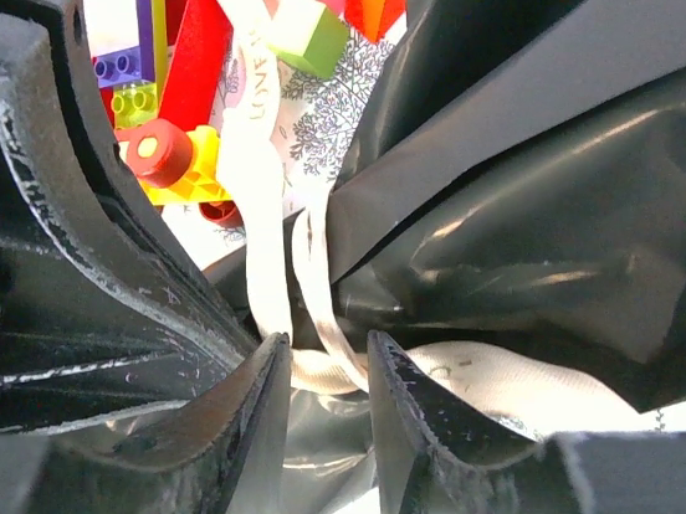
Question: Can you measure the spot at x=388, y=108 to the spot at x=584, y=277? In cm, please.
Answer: 6.6

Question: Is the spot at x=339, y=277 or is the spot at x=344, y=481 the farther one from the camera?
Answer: spot at x=344, y=481

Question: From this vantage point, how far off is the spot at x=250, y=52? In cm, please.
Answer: 27.7

